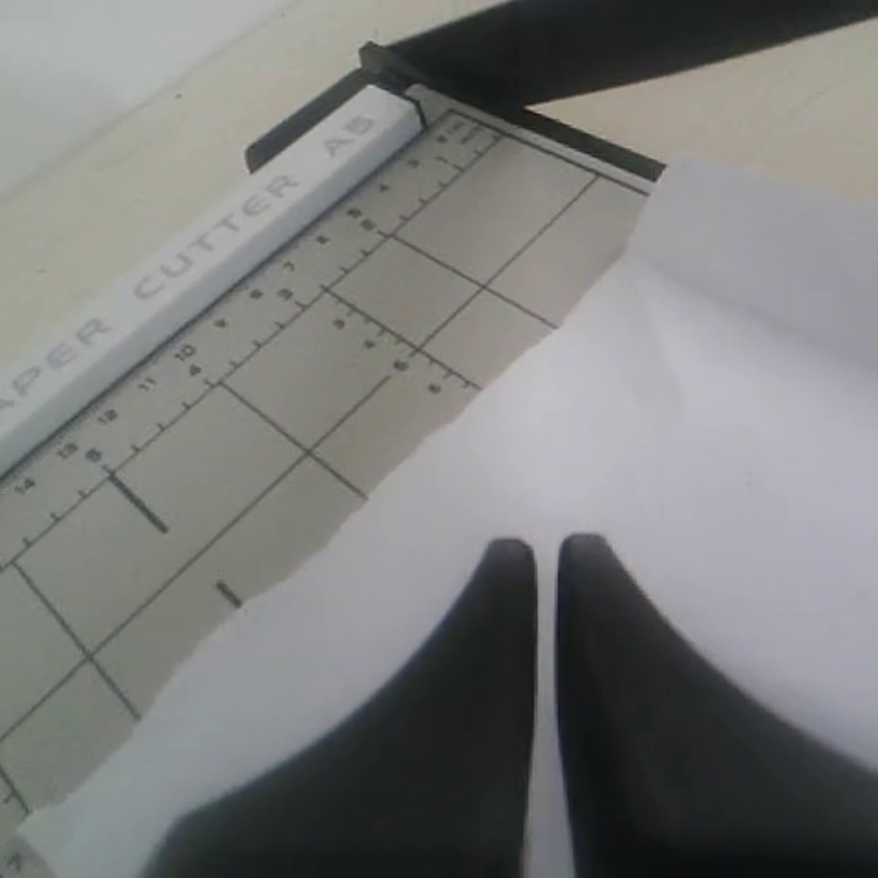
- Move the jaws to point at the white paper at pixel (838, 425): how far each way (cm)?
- Shift it 5.3 cm right and 1.1 cm up.
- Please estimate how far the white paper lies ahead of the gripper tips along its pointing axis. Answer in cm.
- 3.8 cm from the fingertips.
